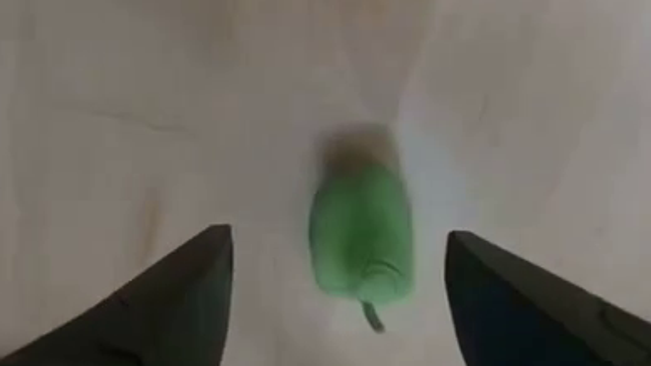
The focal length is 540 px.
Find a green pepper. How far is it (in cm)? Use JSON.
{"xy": [361, 236], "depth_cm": 13.3}
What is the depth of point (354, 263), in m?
0.133
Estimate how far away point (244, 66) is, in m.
0.137
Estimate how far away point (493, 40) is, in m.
0.127
